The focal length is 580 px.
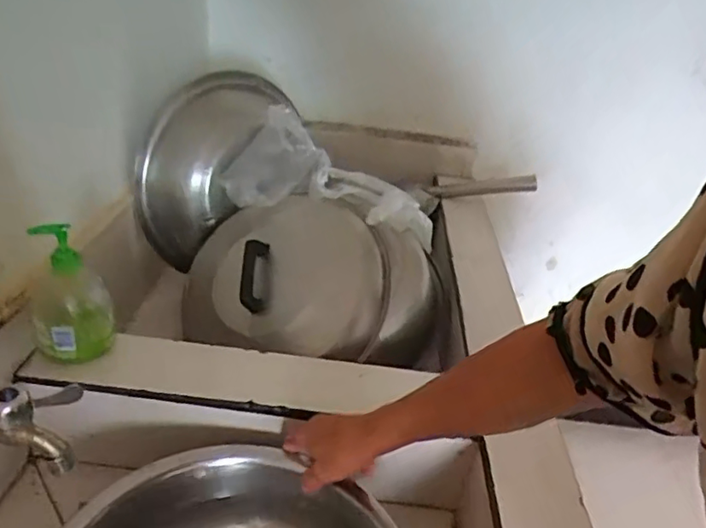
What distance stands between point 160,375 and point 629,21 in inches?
46.58

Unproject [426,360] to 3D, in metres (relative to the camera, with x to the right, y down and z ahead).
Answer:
(0.111, 0.146, 0.871)

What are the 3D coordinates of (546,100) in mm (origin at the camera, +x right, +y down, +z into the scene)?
(430, -364, 1282)

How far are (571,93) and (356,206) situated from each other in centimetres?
68.5

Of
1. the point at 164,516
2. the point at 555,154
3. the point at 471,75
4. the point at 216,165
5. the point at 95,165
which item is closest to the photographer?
the point at 164,516

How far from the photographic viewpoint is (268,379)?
2.258 ft

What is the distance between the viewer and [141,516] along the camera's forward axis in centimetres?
59.2

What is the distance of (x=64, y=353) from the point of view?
0.68 metres

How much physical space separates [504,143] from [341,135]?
384mm

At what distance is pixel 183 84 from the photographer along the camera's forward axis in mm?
1063

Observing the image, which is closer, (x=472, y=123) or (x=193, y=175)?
(x=193, y=175)

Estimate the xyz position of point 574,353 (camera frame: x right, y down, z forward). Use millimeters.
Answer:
(159, 65, 415)

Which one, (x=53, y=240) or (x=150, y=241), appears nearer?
(x=53, y=240)

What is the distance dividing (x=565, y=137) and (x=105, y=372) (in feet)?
3.72

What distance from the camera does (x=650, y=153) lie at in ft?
4.84

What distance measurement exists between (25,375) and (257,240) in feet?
1.17

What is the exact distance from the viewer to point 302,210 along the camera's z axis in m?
0.90

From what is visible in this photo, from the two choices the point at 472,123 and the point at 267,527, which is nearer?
the point at 267,527

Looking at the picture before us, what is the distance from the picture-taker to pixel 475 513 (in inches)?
26.26

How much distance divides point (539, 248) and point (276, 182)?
86.7 centimetres

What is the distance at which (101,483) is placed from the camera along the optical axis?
28.58 inches

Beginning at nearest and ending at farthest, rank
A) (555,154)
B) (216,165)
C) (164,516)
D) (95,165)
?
(164,516) → (95,165) → (216,165) → (555,154)

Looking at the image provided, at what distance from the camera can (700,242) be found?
0.868ft
